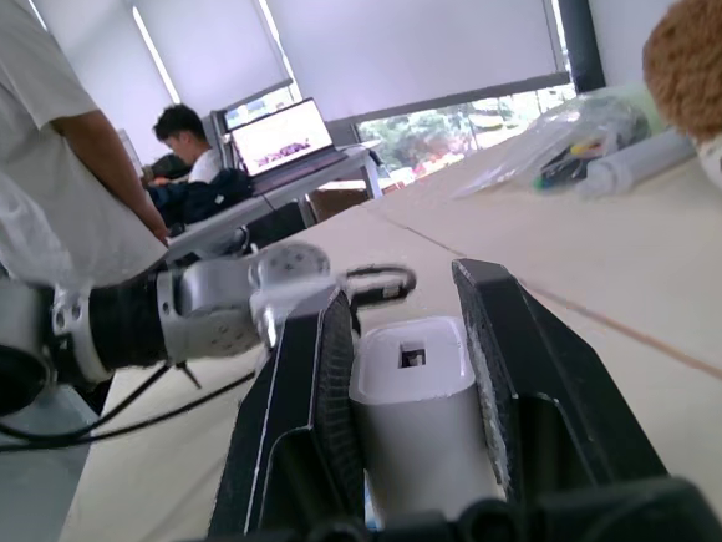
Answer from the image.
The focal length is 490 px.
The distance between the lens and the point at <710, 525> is 46 millimeters.
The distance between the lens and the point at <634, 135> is 517 millimeters.
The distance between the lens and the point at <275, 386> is 70 millimeters.
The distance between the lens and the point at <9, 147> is 939 millimeters.
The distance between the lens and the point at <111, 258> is 1025 millimeters.
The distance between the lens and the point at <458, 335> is 93 millimeters.
